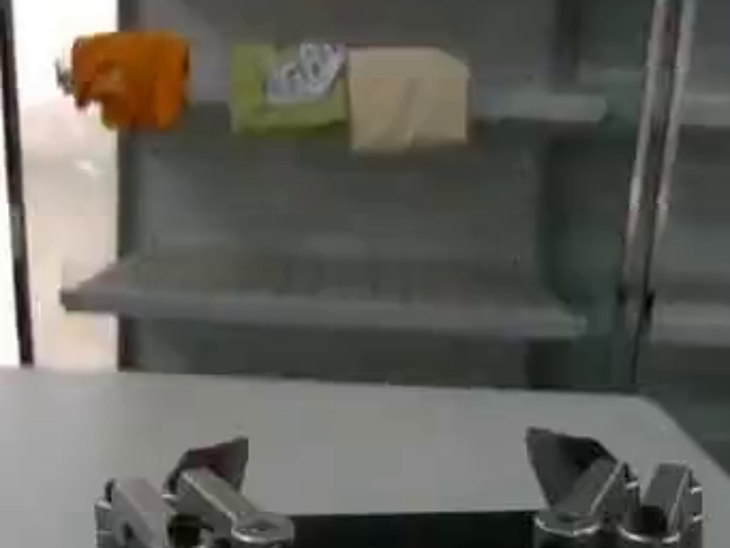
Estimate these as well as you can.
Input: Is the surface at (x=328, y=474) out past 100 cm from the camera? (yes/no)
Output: no
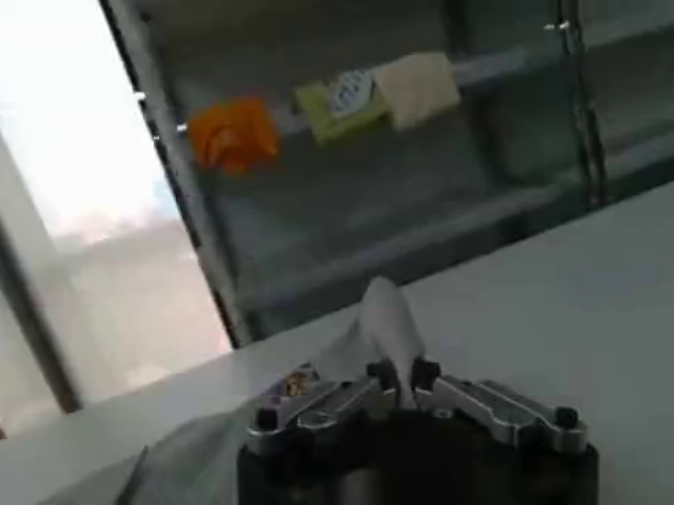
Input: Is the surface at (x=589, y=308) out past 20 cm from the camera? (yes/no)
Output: yes
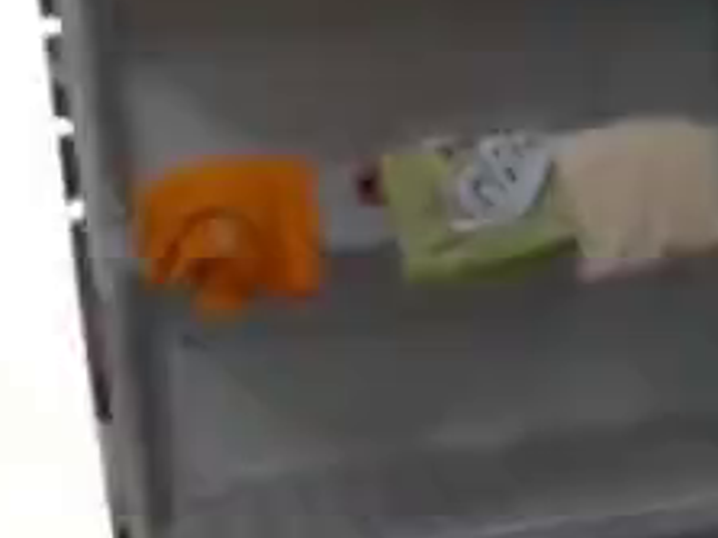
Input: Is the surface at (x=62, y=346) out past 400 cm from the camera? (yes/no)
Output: no
